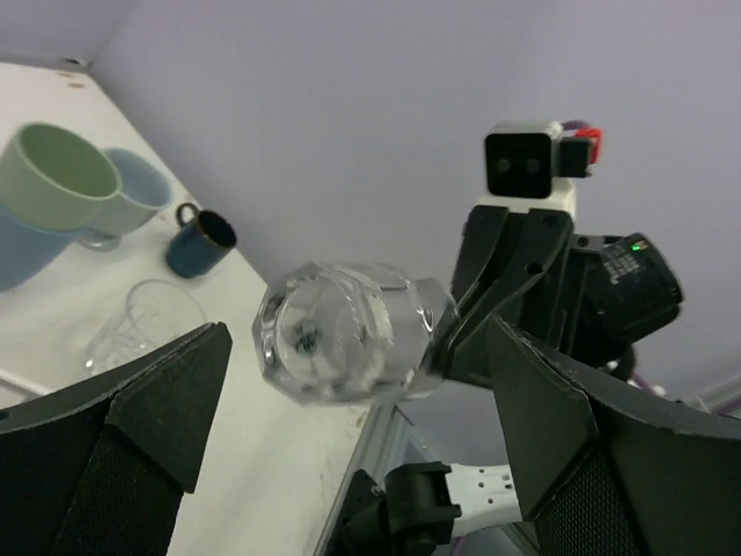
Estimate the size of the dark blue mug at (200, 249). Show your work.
Real span ≈ 9.0 cm
Endpoints: (193, 277), (210, 210)
Apparent span = √((210 - 193)² + (277 - 210)²) = 69 px
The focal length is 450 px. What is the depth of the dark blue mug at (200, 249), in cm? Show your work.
Depth = focal length · real span / apparent span = 450 · 9.0 / 69 = 58.7 cm
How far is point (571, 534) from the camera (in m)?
0.084
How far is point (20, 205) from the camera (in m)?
0.333
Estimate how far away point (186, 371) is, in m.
0.120
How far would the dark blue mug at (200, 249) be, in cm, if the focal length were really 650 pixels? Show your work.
Depth = focal length · real span / apparent span = 650 · 9.0 / 69 = 84.8 cm
